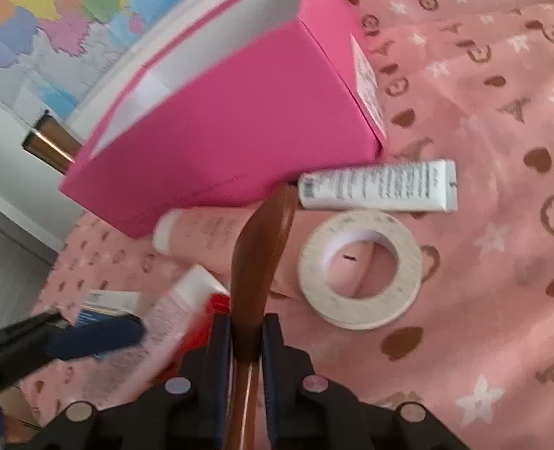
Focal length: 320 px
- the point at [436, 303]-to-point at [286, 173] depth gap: 0.08 meters
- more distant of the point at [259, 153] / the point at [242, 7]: the point at [242, 7]
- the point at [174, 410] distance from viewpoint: 0.07 meters
